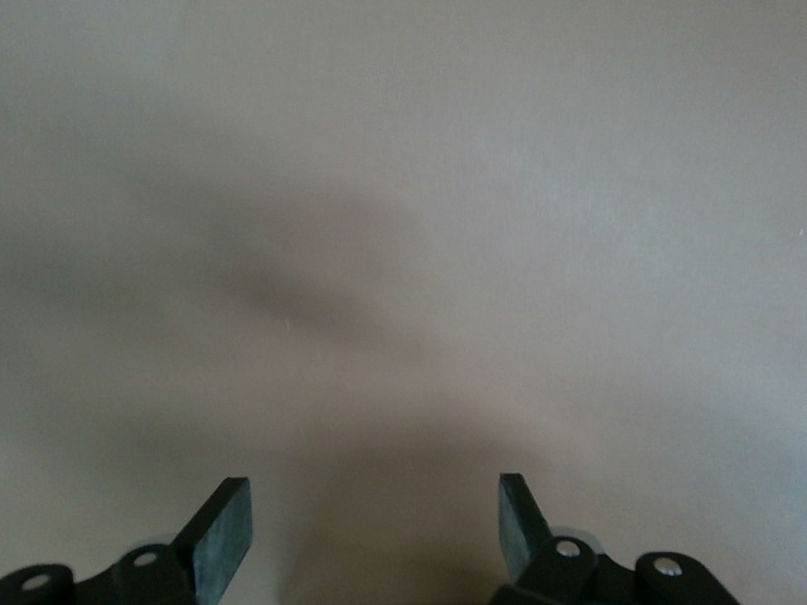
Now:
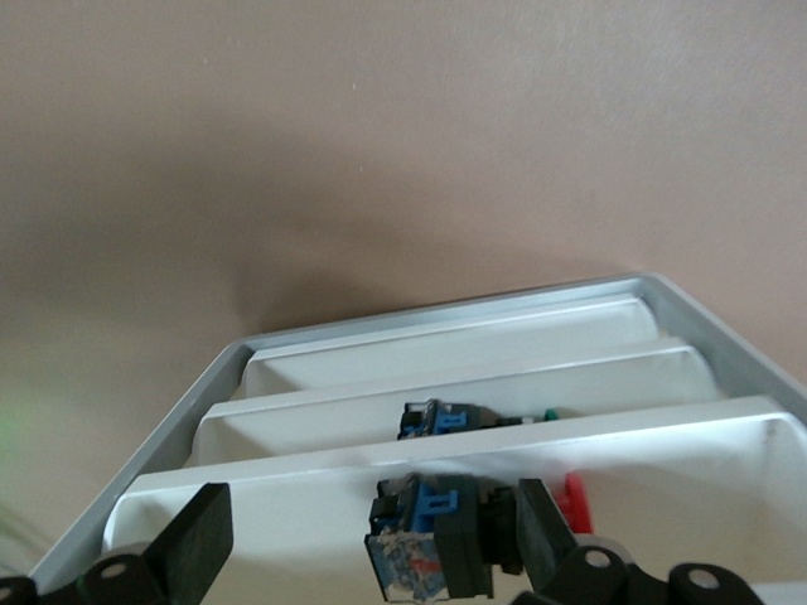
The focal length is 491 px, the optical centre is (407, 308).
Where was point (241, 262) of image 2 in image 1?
[293, 566]
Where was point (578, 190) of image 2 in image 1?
hidden
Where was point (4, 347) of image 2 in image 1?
out of view
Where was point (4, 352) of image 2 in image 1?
out of view
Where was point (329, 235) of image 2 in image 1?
[370, 555]
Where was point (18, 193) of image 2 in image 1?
[116, 497]
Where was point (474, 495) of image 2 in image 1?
out of view
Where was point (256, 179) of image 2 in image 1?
[322, 513]
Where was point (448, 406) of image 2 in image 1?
out of view
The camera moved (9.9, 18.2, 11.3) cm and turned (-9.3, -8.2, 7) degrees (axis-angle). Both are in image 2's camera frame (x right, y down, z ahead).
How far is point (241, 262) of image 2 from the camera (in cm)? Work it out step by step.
Match in image 1: (293, 566)
Lens distortion: small
Without the rotation = (293, 566) rotated by (9.3, 8.2, -7) degrees = (395, 475)
Shift in y = 475 - 262 = 213 px
Pixels from centre = 475 - 308 = 167 px
Depth = (focal length · move down - pixels from centre · move ahead) / shift = (491 · 18.2 - 167 · 11.3) / 213 = (8936.2 - 1887.1) / 213 = 7049.1 / 213 = 33.1 cm
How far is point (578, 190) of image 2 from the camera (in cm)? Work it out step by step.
Match in image 1: hidden, so can't triangulate
Depth by eye ≈ 28.7 cm
